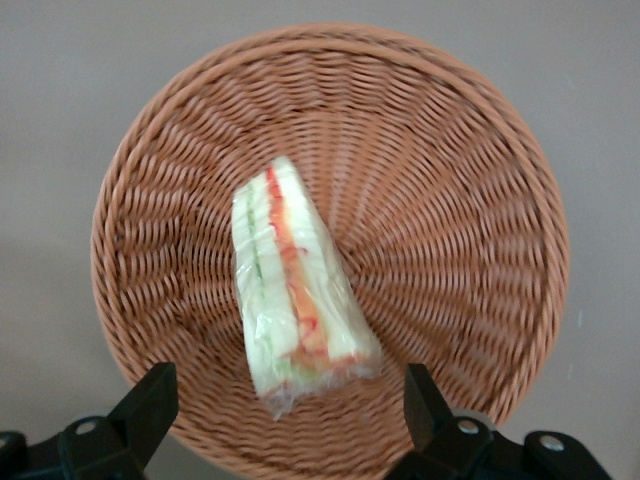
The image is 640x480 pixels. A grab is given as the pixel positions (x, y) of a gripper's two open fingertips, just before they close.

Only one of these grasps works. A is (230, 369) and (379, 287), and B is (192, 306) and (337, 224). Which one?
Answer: A

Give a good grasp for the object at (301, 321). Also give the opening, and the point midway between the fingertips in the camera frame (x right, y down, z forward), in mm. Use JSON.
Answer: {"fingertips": [[237, 358], [365, 285]], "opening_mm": 75, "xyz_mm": [-11, 39, 195]}

